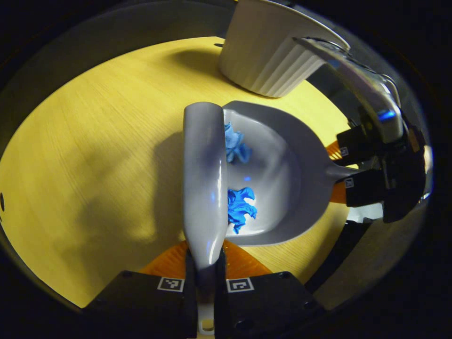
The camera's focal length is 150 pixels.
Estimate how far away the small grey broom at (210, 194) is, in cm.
10.8
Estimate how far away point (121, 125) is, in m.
0.19
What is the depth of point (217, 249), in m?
0.10
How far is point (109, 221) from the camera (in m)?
0.16
